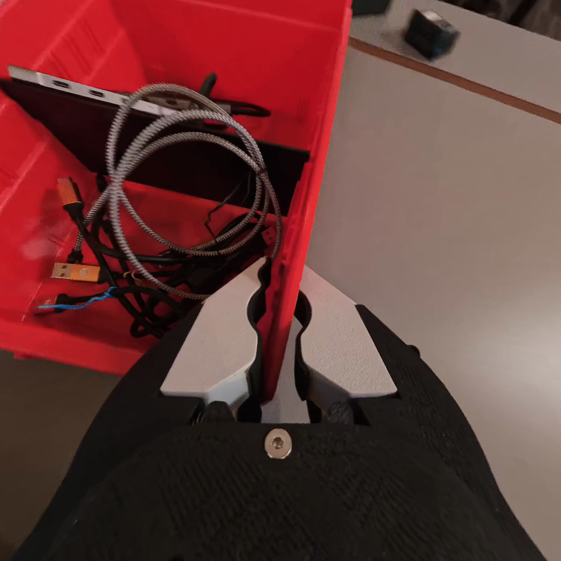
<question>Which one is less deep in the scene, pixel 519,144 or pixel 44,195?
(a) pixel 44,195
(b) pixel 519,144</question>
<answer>a</answer>
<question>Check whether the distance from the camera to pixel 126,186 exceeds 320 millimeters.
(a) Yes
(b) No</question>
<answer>b</answer>
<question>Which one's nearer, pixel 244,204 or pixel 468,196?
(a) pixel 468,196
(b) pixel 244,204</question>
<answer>b</answer>
